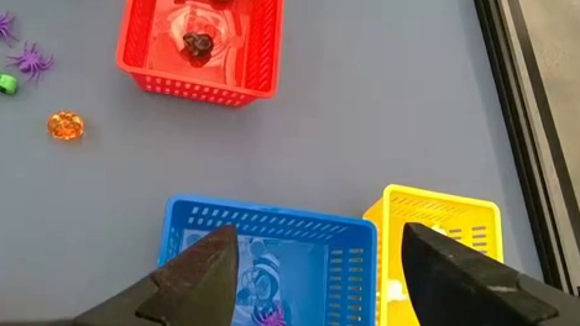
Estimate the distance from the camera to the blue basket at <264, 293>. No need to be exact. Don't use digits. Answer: three hundred thirteen millimetres
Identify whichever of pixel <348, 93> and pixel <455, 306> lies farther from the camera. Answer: pixel <348, 93>
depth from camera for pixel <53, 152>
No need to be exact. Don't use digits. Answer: two hundred ninety-two millimetres
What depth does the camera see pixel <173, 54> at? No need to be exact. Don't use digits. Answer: three hundred forty-one millimetres
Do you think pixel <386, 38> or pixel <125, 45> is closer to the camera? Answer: pixel <125, 45>
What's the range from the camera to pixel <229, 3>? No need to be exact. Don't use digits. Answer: three hundred seventy-two millimetres
